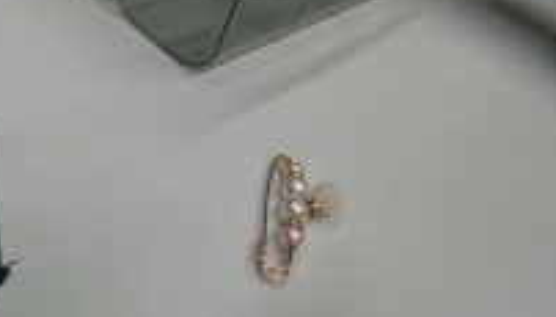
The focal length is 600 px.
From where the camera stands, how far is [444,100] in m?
0.317

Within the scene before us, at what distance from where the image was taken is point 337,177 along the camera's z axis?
242 mm

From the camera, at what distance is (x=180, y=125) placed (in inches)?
9.01

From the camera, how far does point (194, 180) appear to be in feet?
0.695

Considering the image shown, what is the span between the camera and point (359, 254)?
21.7cm

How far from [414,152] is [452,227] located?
4.1 centimetres

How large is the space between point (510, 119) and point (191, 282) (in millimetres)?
215

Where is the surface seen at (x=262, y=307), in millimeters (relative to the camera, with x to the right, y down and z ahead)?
(-5, 45, 186)

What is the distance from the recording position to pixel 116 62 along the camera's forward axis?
0.789ft

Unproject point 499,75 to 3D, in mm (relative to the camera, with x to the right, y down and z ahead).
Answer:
(130, -49, 359)

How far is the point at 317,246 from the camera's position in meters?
0.212

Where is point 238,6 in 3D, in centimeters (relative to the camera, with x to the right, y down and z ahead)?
(-1.6, -6.0, 23.2)

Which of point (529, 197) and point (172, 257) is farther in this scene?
point (529, 197)

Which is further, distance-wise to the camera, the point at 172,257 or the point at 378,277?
the point at 378,277

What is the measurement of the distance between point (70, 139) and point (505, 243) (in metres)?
0.175

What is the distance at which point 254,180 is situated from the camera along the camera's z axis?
0.732ft

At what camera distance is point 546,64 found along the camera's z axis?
0.397m

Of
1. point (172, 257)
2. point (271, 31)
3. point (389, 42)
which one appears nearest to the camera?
point (172, 257)

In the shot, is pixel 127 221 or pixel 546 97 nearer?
pixel 127 221

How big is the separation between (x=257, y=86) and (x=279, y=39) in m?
0.044

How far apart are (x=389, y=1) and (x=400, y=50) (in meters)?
0.059

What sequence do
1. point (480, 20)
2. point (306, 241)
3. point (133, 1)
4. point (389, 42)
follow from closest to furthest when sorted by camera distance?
point (306, 241) < point (133, 1) < point (389, 42) < point (480, 20)

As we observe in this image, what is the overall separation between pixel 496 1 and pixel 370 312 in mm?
325
